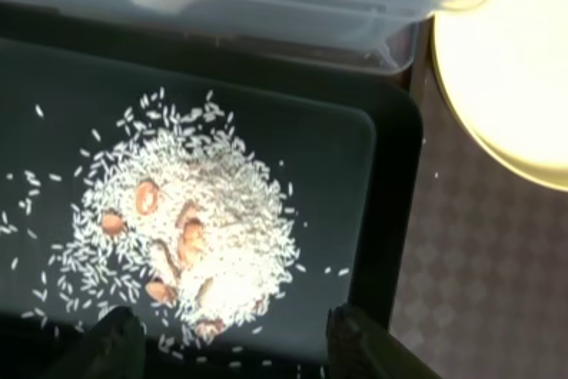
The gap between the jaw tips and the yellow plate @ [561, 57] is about 12.0 in.
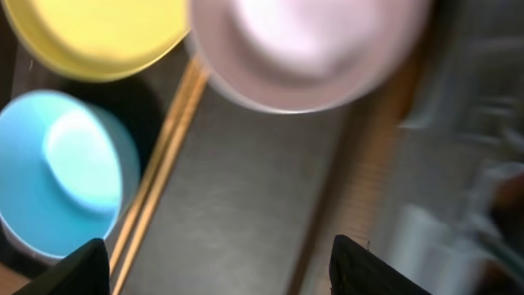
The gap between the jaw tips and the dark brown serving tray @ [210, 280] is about 7.0 in.
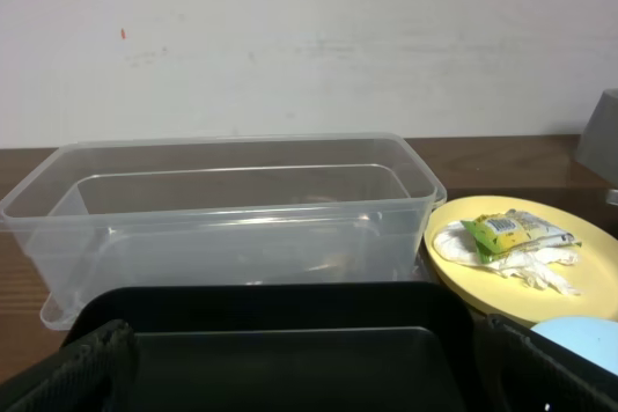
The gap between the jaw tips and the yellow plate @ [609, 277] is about 14.4 in.
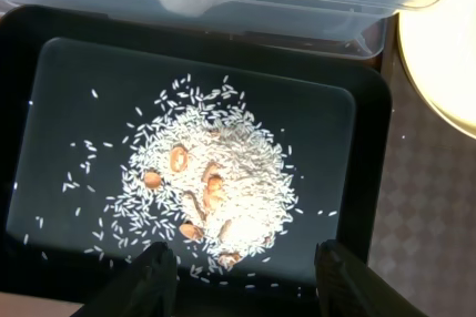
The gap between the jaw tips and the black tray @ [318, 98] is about 8.1 in.
